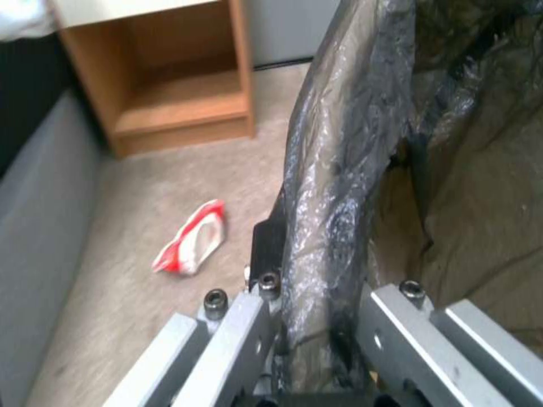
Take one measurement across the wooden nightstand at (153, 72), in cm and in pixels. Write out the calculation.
Actual size ≈ 41.9 cm
Edge pixels: (80, 79), (251, 63)
Apparent size = sqrt((251 - 80)^2 + (79 - 63)^2) = 172 px
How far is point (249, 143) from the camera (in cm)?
78.6
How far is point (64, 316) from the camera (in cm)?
54.5
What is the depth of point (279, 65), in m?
1.026
